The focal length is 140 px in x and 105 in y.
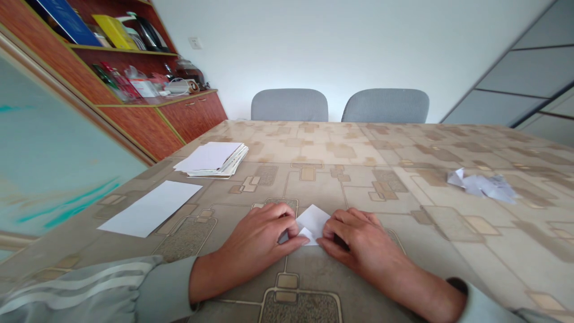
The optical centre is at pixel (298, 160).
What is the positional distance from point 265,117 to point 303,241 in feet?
2.228

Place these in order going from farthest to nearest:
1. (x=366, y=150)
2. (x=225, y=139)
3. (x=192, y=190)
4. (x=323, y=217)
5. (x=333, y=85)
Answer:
(x=333, y=85) > (x=225, y=139) > (x=366, y=150) > (x=192, y=190) > (x=323, y=217)

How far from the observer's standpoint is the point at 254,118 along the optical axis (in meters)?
0.719

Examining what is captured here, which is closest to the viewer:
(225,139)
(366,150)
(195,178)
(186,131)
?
(195,178)

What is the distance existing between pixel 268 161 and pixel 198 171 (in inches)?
6.63

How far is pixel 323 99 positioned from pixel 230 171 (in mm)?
654

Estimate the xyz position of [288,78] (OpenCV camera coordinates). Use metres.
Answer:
(-0.109, -1.185, 1.545)

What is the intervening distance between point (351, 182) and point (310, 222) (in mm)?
159

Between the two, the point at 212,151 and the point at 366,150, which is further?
the point at 366,150

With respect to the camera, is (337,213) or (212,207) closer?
(337,213)

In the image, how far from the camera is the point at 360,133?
575 millimetres

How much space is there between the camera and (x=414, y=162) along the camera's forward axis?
40.1 cm

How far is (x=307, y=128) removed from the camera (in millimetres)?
618

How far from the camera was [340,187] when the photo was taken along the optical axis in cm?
32.1

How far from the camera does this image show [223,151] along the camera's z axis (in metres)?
0.379

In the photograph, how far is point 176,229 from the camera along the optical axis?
24.0 cm

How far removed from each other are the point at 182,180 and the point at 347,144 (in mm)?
497

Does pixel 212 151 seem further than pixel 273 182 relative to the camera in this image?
Yes

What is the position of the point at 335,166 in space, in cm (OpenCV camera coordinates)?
(10.3, 2.4, 38.7)

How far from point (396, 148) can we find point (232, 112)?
6.209ft

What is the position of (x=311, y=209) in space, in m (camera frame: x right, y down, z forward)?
(0.025, 0.124, 0.264)

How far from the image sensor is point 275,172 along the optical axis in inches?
14.36

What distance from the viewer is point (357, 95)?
69.1 centimetres
